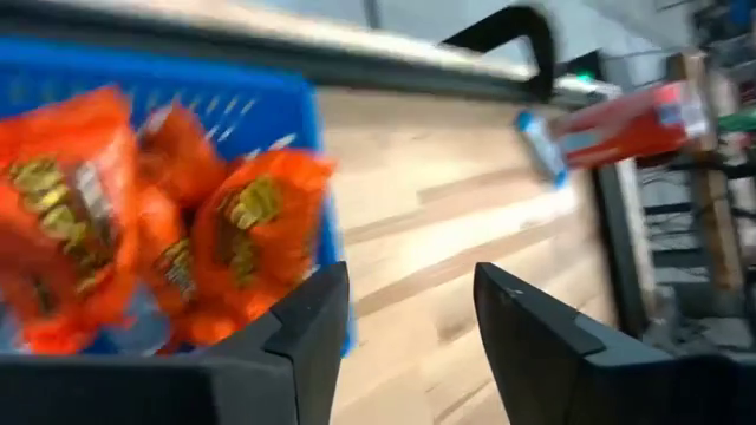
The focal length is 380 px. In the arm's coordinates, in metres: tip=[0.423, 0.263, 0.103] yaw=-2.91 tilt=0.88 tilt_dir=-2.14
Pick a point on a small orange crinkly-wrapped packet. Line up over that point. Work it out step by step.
Small orange crinkly-wrapped packet: at (258, 217)
Where the gripper would land: (256, 291)
Offset right in the picture ≈ -0.026 m
Offset up in the picture ≈ 0.025 m
Picture right, in the arm's axes = (cos(yaw), sin(yaw)) = (cos(-2.91), sin(-2.91)) = (-0.973, -0.230)
Picture up, in the arm's axes = (-sin(yaw), cos(yaw)) = (0.230, -0.973)
Move = offset right × picture right + offset up × picture up = -0.026 × (-0.973, -0.230) + 0.025 × (0.230, -0.973) = (0.031, -0.018) m
Target = tip + move = (0.423, 0.263) + (0.031, -0.018) = (0.454, 0.245) m
Distance to move = √(0.031² + (-0.018)²) = 0.036 m
Lined up before moving (within 0.02 m)? 0.036 ≥ 0.02, so no
